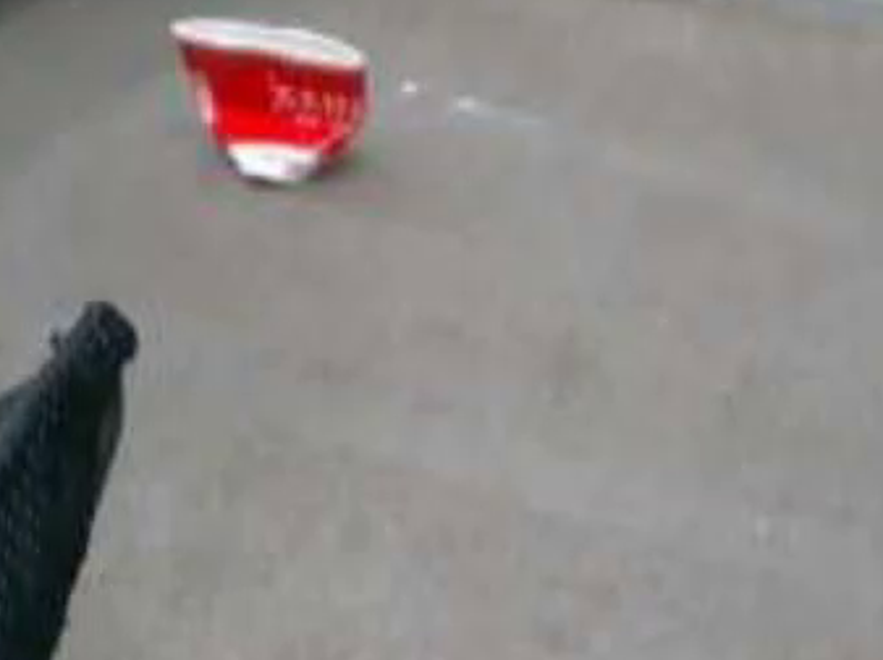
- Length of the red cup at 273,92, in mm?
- 144 millimetres
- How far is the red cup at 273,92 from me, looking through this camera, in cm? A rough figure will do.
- 100 centimetres
